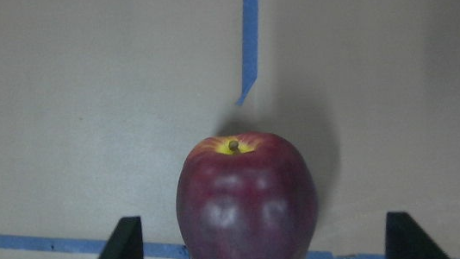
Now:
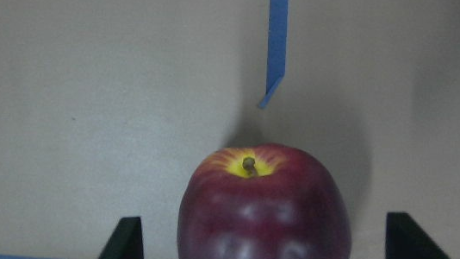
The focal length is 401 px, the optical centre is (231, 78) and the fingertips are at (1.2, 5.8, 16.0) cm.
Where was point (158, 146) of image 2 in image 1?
[152, 140]
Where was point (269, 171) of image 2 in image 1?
[251, 149]
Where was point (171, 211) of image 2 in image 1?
[165, 194]
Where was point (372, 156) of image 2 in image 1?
[339, 143]
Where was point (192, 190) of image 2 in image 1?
[188, 167]
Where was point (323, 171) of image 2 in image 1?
[294, 150]
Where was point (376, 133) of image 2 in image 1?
[338, 124]
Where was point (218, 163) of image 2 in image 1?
[208, 146]
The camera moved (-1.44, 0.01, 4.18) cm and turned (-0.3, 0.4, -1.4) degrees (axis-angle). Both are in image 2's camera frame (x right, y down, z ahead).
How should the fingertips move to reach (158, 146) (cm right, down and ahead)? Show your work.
Match in image 1: (152, 140)
Lens distortion: small
Corrected for the turn = (152, 140) rotated by (0.3, -0.4, 1.4) degrees = (148, 136)
Parallax in x = 148 - 158 = -10 px
Pixels from centre = 148 - 231 = -83 px
Depth = (focal length × move right - pixels from centre × move ahead) / parallax = (401 × (-1.44) - (-83) × 4.18) / (-10) = (-577.44 - (-346.94)) / (-10) = -230.5 / (-10) = 23.1 cm
Right of the camera = (x - centre x) × depth / focal length = (158 - 231) × 23.1 / 401 = -4.2 cm
Down from the camera = (y - centre y) × depth / focal length = (146 - 78) × 23.1 / 401 = 3.9 cm
Offset = (right, down, depth) - fingertips = (-4.2, 3.9, 23.1) - (1.2, 5.8, 16.0) = (-5.4, -1.9, 7.1) cm
If I closed now, would that point be between the fingertips? no
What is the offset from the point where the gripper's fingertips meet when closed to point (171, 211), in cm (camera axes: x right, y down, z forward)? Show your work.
Match in image 1: (165, 194)
Lens distortion: small
Corrected for the turn = (165, 194) rotated by (0.3, -0.4, 1.4) degrees = (159, 190)
Parallax in y = 190 - 211 = -21 px
Pixels from centre = 190 - 78 = 112 px
Depth = (focal length × move down - pixels from centre × move ahead) / parallax = (401 × 0.01 - 112 × 4.18) / (-21) = (4.01 - 468.16) / (-21) = -464.15 / (-21) = 22.1 cm
Right of the camera = (x - centre x) × depth / focal length = (171 - 231) × 22.1 / 401 = -3.3 cm
Down from the camera = (y - centre y) × depth / focal length = (211 - 78) × 22.1 / 401 = 7.3 cm
Offset = (right, down, depth) - fingertips = (-3.3, 7.3, 22.1) - (1.2, 5.8, 16.0) = (-4.5, 1.5, 6.1) cm
If I closed now, would that point be between the fingertips? no
